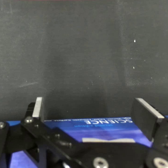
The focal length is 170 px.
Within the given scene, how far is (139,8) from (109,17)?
3.8 cm

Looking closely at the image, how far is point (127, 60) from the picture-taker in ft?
0.660

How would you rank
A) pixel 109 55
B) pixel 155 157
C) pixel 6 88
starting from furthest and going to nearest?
pixel 109 55 > pixel 6 88 > pixel 155 157

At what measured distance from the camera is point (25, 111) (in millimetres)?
172

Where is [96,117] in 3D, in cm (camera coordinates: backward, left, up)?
(-19.2, -1.3, -3.7)

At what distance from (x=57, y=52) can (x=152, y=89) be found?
11.6 centimetres

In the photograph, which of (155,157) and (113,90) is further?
(113,90)

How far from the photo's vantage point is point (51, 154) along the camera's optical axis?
0.095 metres

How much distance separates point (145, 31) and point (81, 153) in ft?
0.570

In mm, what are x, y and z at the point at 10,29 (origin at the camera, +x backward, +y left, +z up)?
(-170, 78, 58)

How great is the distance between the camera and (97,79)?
0.192 meters

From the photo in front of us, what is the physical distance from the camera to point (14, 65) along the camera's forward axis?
170 mm

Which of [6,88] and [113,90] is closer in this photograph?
[6,88]

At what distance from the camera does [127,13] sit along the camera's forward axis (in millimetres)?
203

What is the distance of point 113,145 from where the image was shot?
98 millimetres

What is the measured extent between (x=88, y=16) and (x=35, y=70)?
8.4cm

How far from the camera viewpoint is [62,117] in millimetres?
182

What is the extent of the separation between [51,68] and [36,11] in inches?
2.50

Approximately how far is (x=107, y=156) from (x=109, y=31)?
151 mm

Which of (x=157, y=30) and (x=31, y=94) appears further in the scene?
(x=157, y=30)

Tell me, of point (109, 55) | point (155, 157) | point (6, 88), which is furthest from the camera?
point (109, 55)

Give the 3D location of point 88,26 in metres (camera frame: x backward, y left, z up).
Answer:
(-0.191, -0.004, 0.063)

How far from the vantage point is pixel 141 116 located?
0.509 feet
